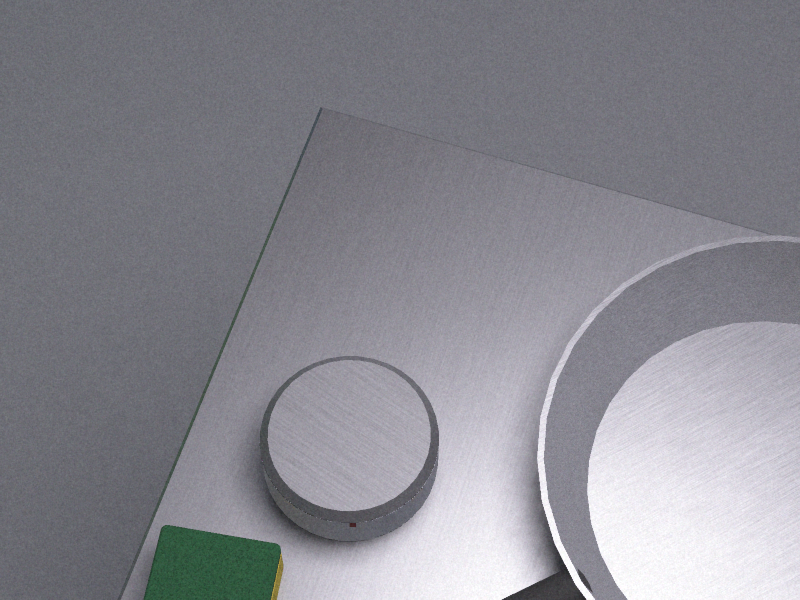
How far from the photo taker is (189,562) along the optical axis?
33.21 inches

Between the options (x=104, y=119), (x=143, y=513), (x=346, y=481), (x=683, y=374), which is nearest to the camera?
(x=346, y=481)

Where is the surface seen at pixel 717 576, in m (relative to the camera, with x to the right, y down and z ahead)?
(0.150, 0.131, 0.867)

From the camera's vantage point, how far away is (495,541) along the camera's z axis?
0.88 meters

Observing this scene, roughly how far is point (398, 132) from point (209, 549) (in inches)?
10.25

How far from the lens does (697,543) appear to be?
34.42 inches

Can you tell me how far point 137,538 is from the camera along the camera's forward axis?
5.011ft

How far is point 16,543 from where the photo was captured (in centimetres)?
152.5

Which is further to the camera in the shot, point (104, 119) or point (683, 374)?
point (104, 119)

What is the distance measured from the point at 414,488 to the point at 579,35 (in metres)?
0.98

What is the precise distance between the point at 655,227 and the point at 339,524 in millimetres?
238

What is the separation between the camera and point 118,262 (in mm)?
1644

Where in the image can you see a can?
(349, 448)

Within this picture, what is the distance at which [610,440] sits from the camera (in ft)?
2.95

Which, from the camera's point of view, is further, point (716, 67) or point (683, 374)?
point (716, 67)

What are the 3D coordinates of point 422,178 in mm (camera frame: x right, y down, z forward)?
(12, -64, 969)

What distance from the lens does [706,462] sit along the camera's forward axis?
0.89 meters

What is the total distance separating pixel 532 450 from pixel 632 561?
2.91 inches
